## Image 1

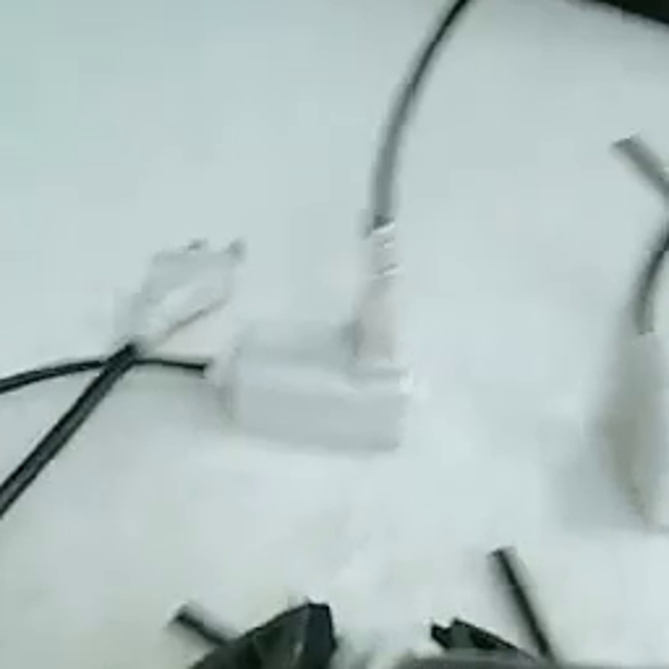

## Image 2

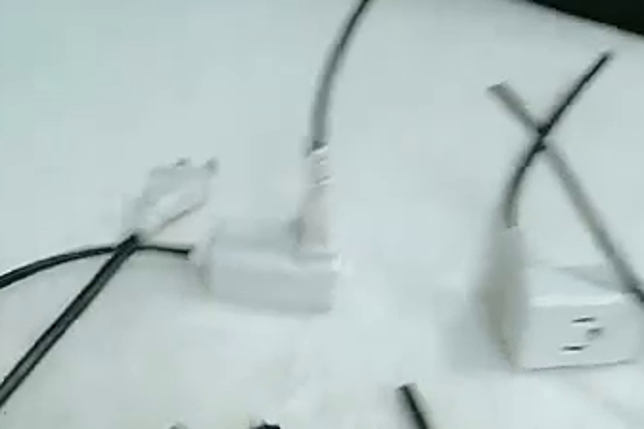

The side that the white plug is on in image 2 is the left.
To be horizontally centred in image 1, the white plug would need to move right.
